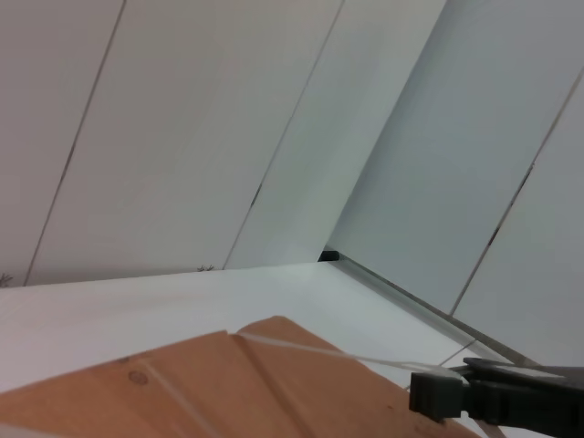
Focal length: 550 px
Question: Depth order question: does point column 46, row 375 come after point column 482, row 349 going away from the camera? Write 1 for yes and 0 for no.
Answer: 0

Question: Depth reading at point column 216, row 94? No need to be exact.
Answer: 89 centimetres

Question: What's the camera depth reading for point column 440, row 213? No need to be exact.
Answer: 135 centimetres

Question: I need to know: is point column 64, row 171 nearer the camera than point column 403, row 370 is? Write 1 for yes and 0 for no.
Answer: 1

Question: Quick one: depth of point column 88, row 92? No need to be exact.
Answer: 73 centimetres

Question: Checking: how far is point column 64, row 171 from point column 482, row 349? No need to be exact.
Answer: 103 centimetres

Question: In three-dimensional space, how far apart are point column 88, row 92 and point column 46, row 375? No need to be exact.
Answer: 36 centimetres

